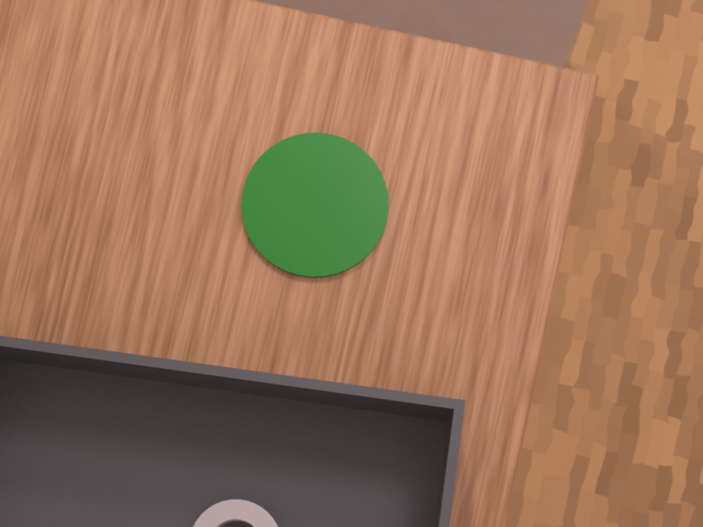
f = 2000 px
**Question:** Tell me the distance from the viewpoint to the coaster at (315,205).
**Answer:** about 1.25 meters

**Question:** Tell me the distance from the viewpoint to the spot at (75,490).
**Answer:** about 1.22 meters

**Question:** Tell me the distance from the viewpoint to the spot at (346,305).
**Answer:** about 1.24 meters

